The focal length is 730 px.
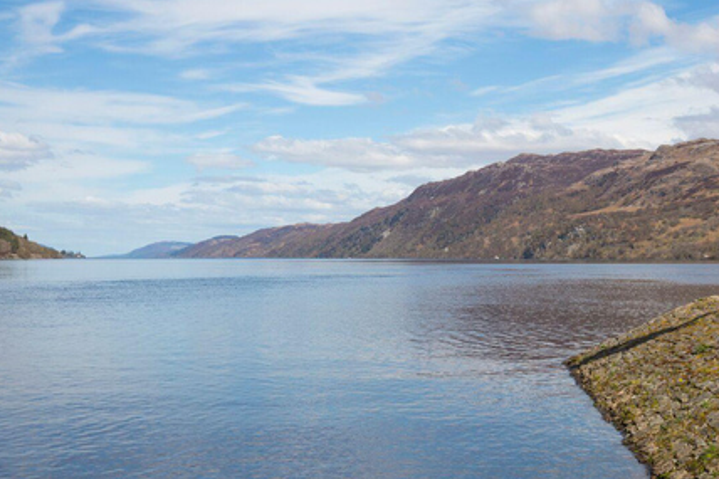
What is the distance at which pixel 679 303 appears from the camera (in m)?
76.4

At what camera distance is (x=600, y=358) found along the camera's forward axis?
4011 centimetres

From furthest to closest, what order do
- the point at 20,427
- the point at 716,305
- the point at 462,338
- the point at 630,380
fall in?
the point at 462,338 > the point at 716,305 > the point at 630,380 > the point at 20,427

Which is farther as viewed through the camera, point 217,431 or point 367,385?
point 367,385

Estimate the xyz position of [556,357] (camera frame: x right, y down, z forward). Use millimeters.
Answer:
(12562, 7512, 45179)

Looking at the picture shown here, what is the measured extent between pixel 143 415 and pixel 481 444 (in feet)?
45.5

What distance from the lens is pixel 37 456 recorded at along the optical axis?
79.3 ft

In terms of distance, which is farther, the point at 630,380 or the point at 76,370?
the point at 76,370

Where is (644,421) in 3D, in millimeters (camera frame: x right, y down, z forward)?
(10884, 6959, 26776)

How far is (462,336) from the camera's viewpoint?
5597cm

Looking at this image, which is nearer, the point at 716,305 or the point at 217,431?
the point at 217,431

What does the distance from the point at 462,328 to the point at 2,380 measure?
3549 centimetres

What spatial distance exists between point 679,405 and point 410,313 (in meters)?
52.3

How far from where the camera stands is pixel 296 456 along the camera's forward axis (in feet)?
78.0

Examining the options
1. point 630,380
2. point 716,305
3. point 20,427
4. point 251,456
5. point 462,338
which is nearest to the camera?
point 251,456

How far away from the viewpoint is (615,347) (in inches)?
1650

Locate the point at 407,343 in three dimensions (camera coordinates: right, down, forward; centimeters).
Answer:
(358, 763, 5284)

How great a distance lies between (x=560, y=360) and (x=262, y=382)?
18.2 m

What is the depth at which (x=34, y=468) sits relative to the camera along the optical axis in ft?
74.8

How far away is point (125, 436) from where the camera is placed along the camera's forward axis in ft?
88.1

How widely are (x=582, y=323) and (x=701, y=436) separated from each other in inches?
1678

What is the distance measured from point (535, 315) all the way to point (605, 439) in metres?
49.4

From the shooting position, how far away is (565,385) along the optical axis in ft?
118
